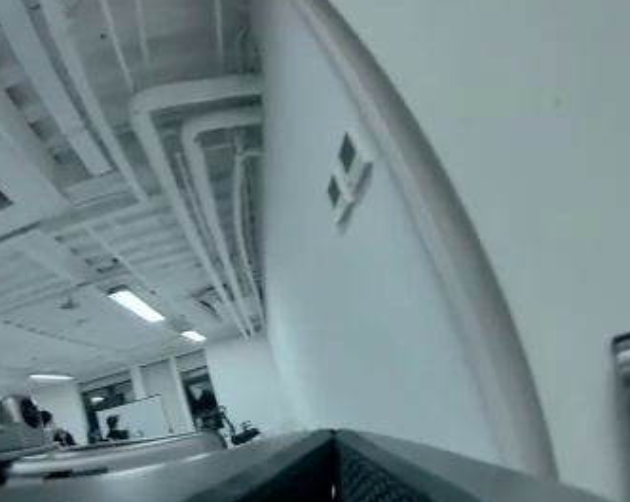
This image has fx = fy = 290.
Input: Not the pixel distance, the real one: how far is the spot at (503, 175) from the spot at (120, 271)?
Output: Best guess: 273.5 centimetres.
Input: Compare the depth of the spot at (477, 46) and the spot at (90, 286); which is closer to the camera?
Output: It's the spot at (477, 46).
Input: What distance separates the spot at (120, 271) from the camera?
Output: That's 221.6 centimetres.
Input: Measure how much further back the spot at (112, 89) is relative to the spot at (321, 88).
Output: The spot at (112, 89) is farther by 53.0 centimetres.
Input: What's the camera depth reading for the spot at (150, 105)?
Output: Depth: 89.9 centimetres.
